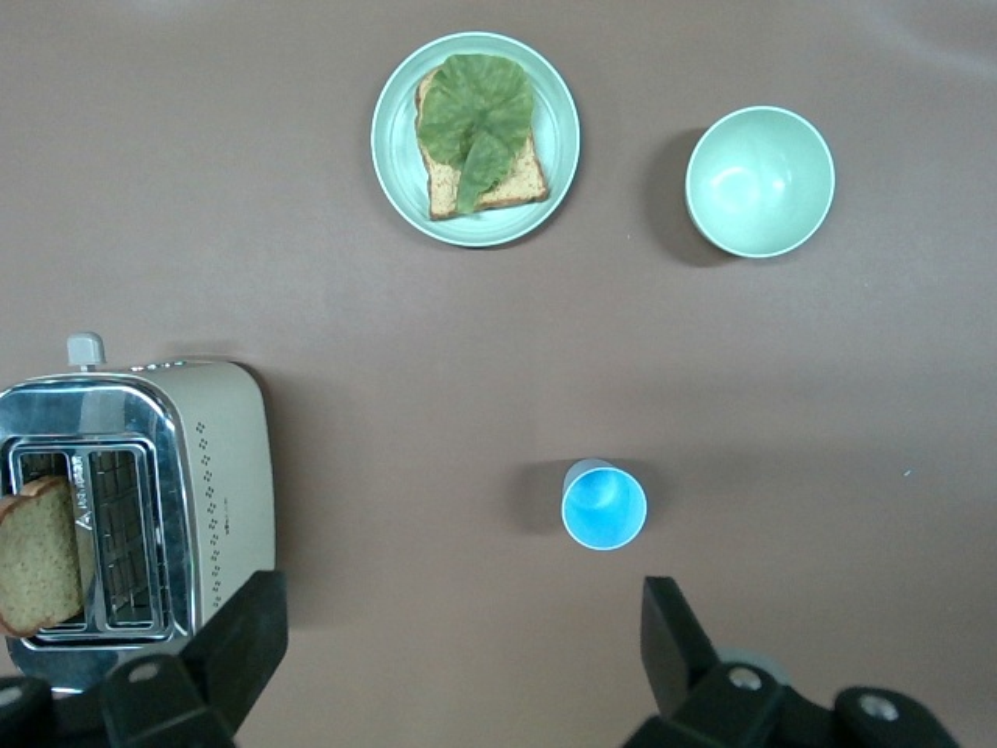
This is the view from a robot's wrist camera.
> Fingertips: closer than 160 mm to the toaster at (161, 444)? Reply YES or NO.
NO
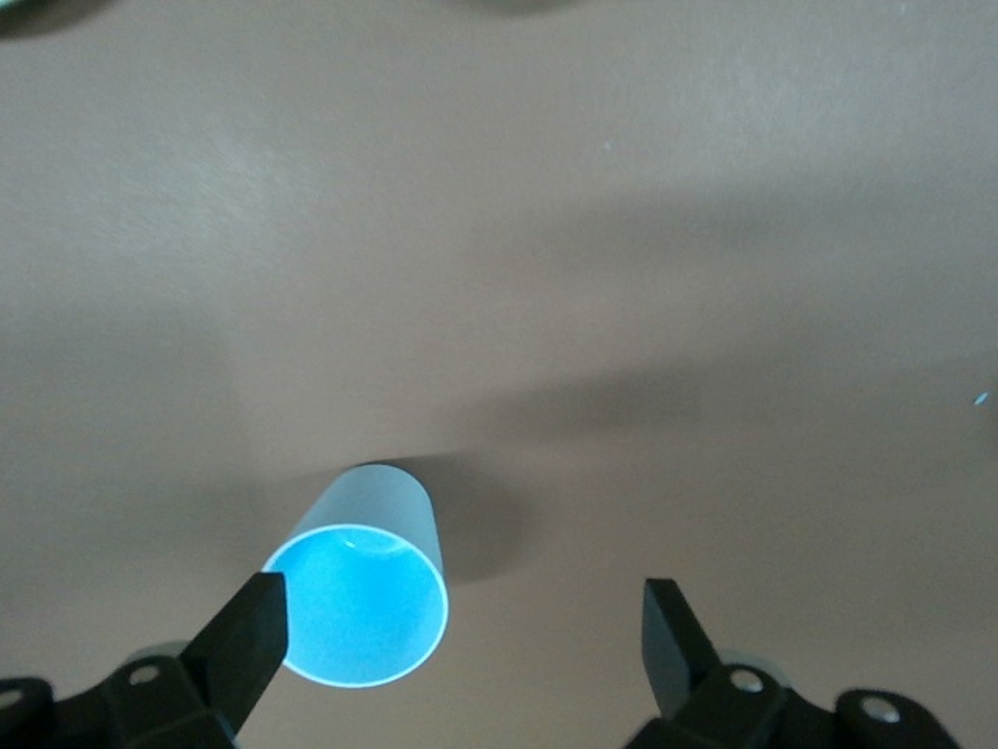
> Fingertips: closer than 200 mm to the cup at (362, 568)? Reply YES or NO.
YES
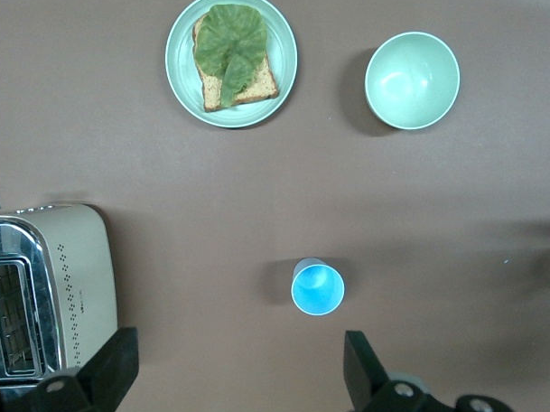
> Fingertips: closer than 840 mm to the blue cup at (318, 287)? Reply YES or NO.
YES
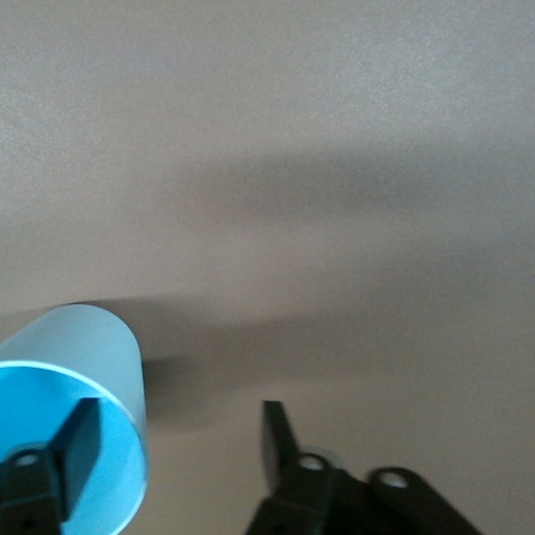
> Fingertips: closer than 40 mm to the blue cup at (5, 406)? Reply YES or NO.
NO
